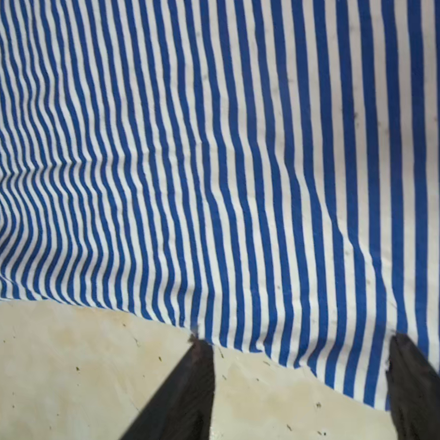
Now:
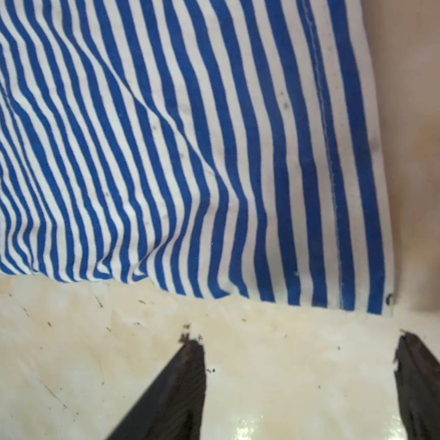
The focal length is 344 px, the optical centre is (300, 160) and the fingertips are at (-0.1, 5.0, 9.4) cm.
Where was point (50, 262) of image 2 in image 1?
[203, 325]
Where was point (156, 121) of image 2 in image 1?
[350, 249]
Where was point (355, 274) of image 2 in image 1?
out of view
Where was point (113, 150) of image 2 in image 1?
[298, 256]
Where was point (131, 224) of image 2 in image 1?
[295, 317]
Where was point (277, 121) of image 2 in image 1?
out of view
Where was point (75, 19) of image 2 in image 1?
[298, 154]
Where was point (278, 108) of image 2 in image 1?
out of view
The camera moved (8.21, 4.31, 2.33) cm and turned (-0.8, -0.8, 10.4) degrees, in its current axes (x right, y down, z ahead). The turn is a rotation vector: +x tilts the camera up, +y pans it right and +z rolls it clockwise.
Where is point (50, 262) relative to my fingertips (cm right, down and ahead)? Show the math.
Same point in image 1: (203, 325)
Lens distortion: small
With the camera's turn undone = (203, 325) rotated by (0.8, 0.8, -10.4) degrees = (239, 333)
Shift in x = 239 - 50 = 189 px
Pixels from centre = 239 - 300 = -61 px
Depth = (focal length * move right - pixels from centre * move ahead) / shift = (344 * 8.21 - (-61) * 2.33) / 189 = (2824.24 - (-142.13)) / 189 = 2966.37 / 189 = 15.7 cm
Right of the camera ≈ -11.4 cm
Down from the camera ≈ 4.4 cm
Offset = (right, down, depth) - fingertips = (-11.4, 4.4, 15.7) - (-0.1, 5.0, 9.4) = (-11.3, -0.6, 6.3) cm
Between the fingers? no
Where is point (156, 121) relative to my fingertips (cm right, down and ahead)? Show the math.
Same point in image 1: (350, 249)
Lens distortion: small
With the camera's turn undone = (350, 249) rotated by (0.8, 0.8, -10.4) degrees = (370, 233)
Shift in x = 370 - 156 = 214 px
Pixels from centre = 370 - 300 = 70 px
Depth = (focal length * move right - pixels from centre * move ahead) / shift = (344 * 8.21 - 70 * 2.33) / 214 = (2824.24 - 163.1) / 214 = 2661.14 / 214 = 12.4 cm
Right of the camera = (x - centre x) * depth / focal length = (156 - 300) * 12.4 / 344 = -5.2 cm
Down from the camera = (y - centre y) * depth / focal length = (121 - 160) * 12.4 / 344 = -1.4 cm
Offset = (right, down, depth) - fingertips = (-5.2, -1.4, 12.4) - (-0.1, 5.0, 9.4) = (-5.1, -6.4, 3.0) cm
Between the fingers? no
